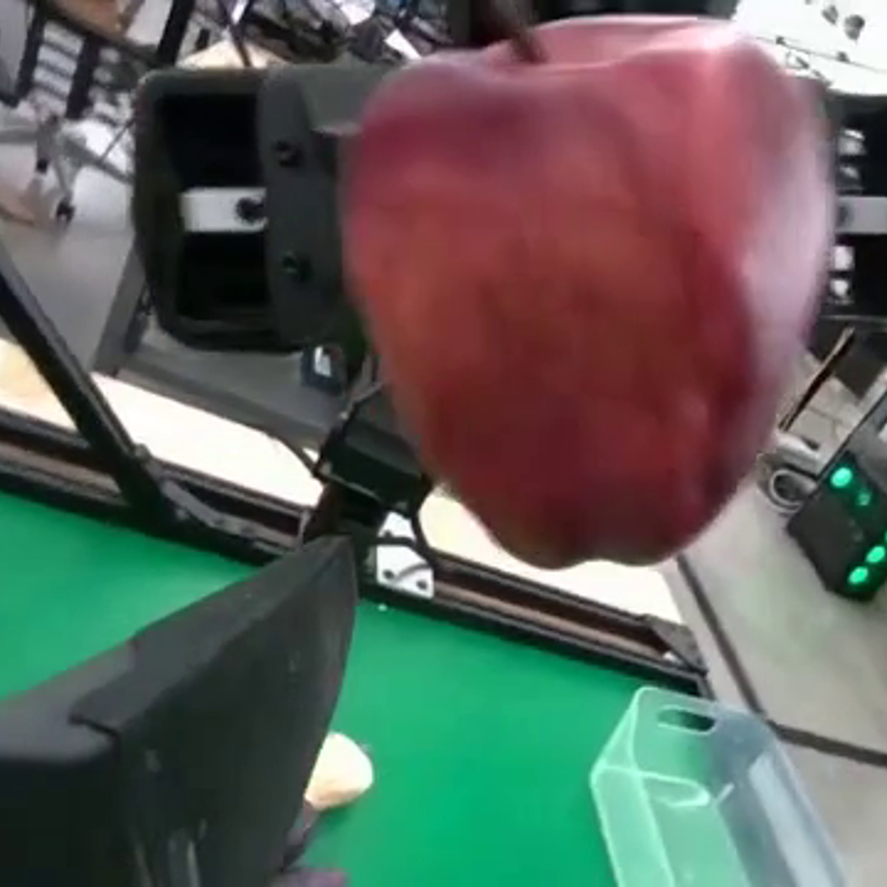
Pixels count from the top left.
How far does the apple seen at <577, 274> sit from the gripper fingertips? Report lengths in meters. 0.043
